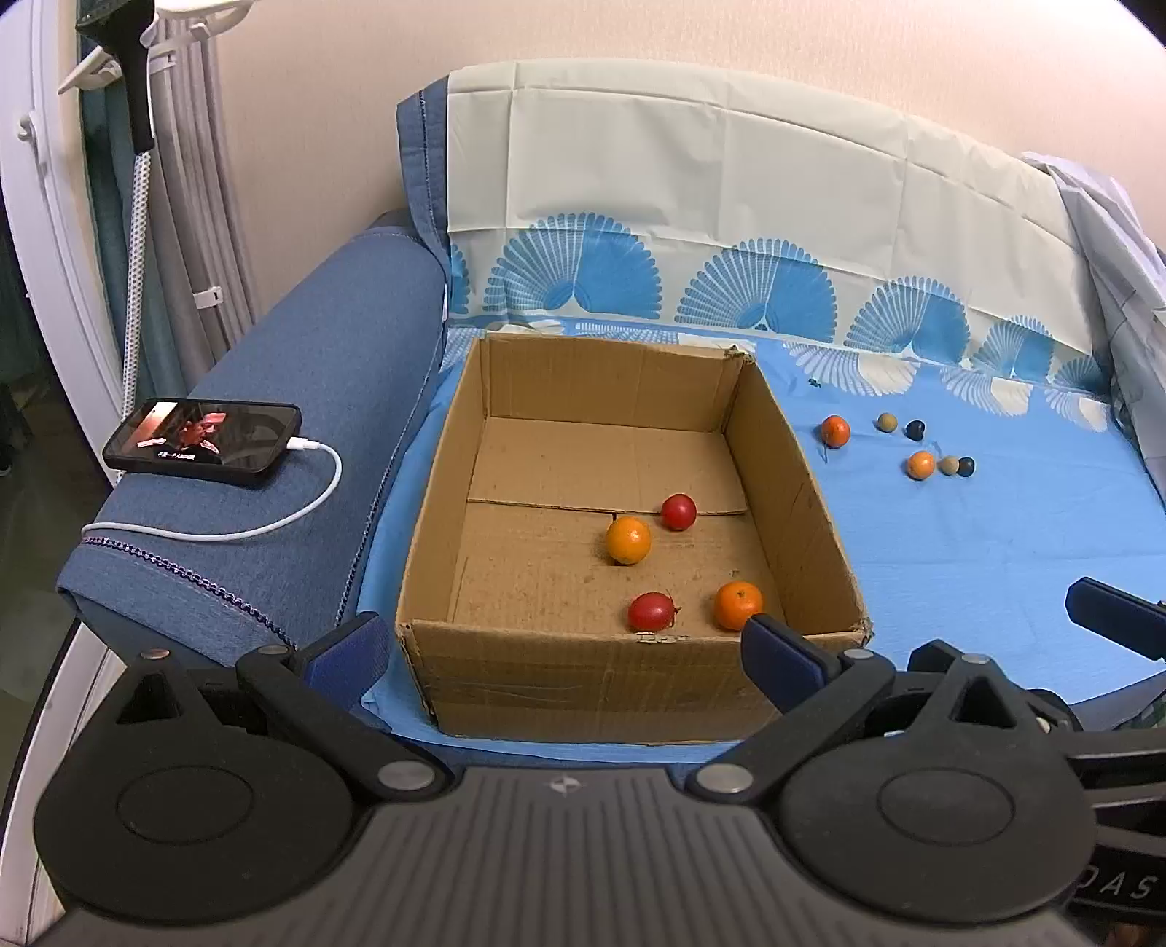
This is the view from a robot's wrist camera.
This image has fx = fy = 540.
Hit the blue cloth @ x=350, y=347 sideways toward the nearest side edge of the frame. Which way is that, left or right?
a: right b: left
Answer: b: left
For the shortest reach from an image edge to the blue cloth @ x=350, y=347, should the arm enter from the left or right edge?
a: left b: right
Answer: a: left
